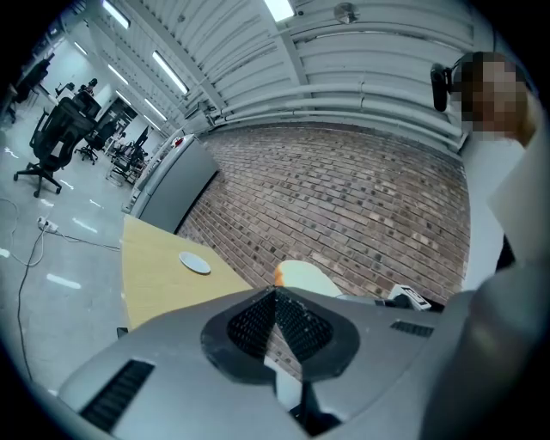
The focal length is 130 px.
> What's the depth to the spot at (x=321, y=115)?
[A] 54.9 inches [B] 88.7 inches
A
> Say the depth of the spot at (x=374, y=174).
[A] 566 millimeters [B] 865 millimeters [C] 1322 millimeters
B
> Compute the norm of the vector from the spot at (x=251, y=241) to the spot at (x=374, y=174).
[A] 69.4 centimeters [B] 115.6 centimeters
B
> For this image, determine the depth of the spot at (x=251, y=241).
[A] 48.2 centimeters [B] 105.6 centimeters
B
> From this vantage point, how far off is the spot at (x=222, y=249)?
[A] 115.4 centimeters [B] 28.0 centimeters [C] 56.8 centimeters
A
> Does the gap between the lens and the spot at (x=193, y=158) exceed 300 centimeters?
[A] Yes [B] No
B
